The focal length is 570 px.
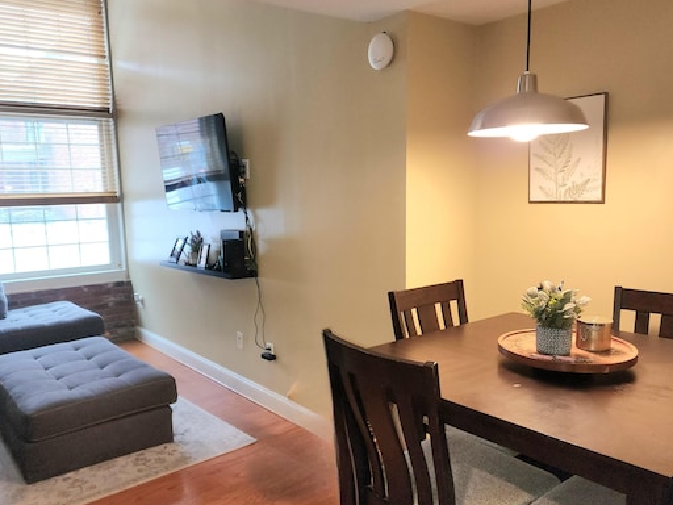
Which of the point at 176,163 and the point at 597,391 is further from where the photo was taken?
the point at 176,163

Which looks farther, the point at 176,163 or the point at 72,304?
the point at 72,304

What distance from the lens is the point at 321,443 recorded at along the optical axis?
3121 millimetres

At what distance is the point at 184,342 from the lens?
457 centimetres

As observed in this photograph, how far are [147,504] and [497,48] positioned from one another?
2.67 metres

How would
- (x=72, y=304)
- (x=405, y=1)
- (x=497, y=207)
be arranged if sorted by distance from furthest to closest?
1. (x=72, y=304)
2. (x=497, y=207)
3. (x=405, y=1)

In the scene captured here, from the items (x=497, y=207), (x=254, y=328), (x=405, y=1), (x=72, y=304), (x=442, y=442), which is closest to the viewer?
(x=442, y=442)

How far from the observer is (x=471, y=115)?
285 centimetres

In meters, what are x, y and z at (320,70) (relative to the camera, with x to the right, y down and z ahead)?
(-0.09, -0.95, 2.98)

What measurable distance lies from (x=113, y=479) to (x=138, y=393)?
0.42 meters

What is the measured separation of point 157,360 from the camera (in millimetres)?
4635

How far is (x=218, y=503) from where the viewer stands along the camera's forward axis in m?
2.53

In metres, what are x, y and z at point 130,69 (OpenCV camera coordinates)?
(-1.78, -1.58, 4.88)

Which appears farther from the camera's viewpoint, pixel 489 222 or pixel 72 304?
pixel 72 304

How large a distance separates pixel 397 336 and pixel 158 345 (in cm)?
330

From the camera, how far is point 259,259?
11.7ft

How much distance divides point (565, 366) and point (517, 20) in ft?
5.65

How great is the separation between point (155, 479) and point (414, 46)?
93.3 inches

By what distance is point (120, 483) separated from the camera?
2670 mm

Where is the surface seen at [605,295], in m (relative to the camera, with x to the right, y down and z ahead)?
(1.16, 0.19, 2.48)

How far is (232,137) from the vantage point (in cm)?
364

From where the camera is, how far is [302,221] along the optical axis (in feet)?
10.5

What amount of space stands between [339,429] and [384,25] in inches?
72.2
